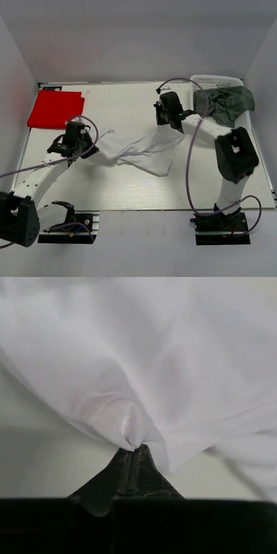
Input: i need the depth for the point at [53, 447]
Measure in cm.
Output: Roughly 22.7 centimetres
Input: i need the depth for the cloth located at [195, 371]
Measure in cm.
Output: Roughly 25.8 centimetres
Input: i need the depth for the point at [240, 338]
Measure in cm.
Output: Roughly 26.9 centimetres
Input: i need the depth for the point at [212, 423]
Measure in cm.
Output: Roughly 27.8 centimetres
